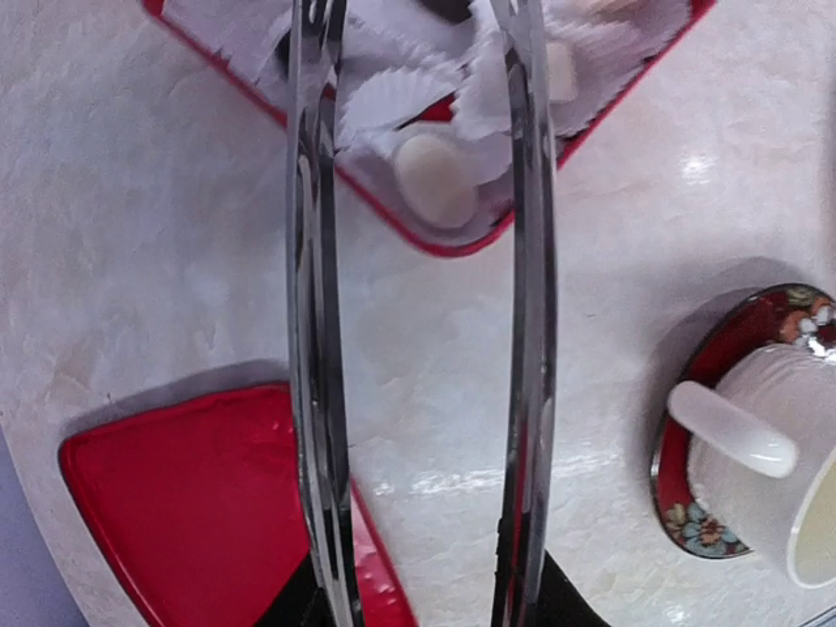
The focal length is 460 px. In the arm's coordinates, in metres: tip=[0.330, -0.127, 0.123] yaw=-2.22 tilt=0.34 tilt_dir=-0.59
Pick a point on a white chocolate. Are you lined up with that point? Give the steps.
White chocolate: pixel (434, 178)
Spot straight below the gripper: (427, 397)
Gap right in the picture ≈ 0.004 m
Gap up in the picture ≈ 0.094 m
Picture right, in the arm's axes = (cos(yaw), sin(yaw)) = (cos(-2.22), sin(-2.22)) = (-0.605, -0.797)
Picture up, in the arm's axes = (-sin(yaw), cos(yaw)) = (0.797, -0.605)
Move = gap right * picture right + gap up * picture up = 0.004 * (-0.605, -0.797) + 0.094 * (0.797, -0.605) = (0.072, -0.060) m
Target = tip + move = (0.330, -0.127) + (0.072, -0.060) = (0.402, -0.187) m
Length of the move = sqrt(0.072^2 + (-0.060)^2) = 0.094 m
Lined up (within 0.02 m)? 0.094 >= 0.02, so no
